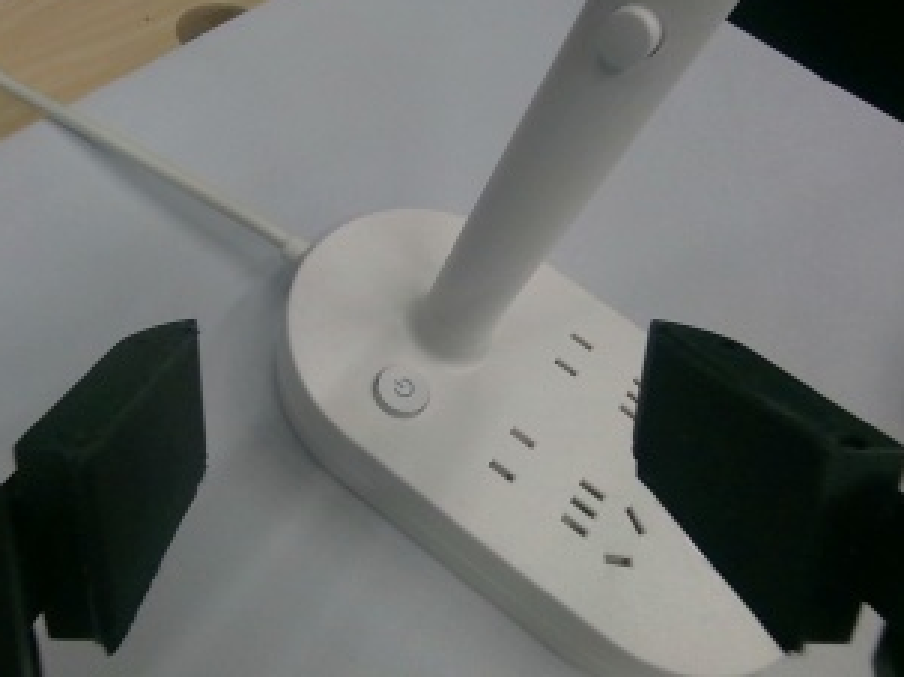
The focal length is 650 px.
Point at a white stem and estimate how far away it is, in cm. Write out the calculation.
Location: (562, 153)
Edge pixels: (531, 105), (612, 166)
Size in pixels = sqrt((612 - 531)^2 + (166 - 105)^2) = 101 px
Real size: about 2.0 cm
Distance = focal length * real size / size in pixels = 650 * 2.0 / 101 = 12.9 cm
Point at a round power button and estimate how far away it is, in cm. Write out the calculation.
Location: (401, 392)
Edge pixels: (374, 390), (428, 390)
Size in pixels = 428 - 374 = 54 px
Real size: about 1.6 cm
Distance = focal length * real size / size in pixels = 650 * 1.6 / 54 = 19.3 cm
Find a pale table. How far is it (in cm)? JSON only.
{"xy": [28, 305], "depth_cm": 21.0}
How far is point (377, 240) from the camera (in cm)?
21.5
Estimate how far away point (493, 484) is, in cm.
17.9
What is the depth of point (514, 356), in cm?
20.2
